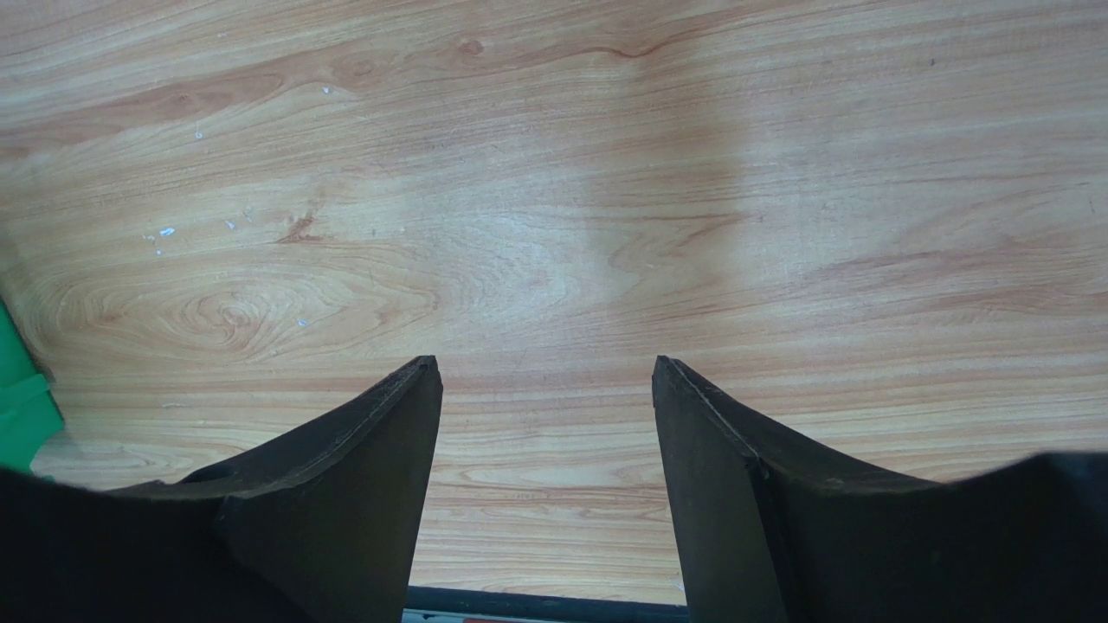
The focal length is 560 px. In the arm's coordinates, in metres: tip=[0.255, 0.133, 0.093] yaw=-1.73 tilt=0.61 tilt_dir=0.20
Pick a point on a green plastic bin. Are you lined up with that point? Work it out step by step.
Green plastic bin: at (28, 409)
Where the gripper would land if it went straight down: (595, 291)
Gap right in the image ~ -0.319 m
Gap up in the image ~ -0.085 m
Image right, in the arm's axes = (cos(yaw), sin(yaw)) = (cos(-1.73), sin(-1.73)) = (-0.159, -0.987)
Image up, in the arm's axes = (-sin(yaw), cos(yaw)) = (0.987, -0.159)
Move = gap right * image right + gap up * image up = -0.319 * (-0.159, -0.987) + (-0.085) * (0.987, -0.159) = (-0.033, 0.328) m
Target = tip + move = (0.255, 0.133) + (-0.033, 0.328) = (0.222, 0.461) m
Distance to move = sqrt((-0.033)**2 + 0.328**2) = 0.330 m
Lined up (within 0.02 m)? 0.330 >= 0.02, so no
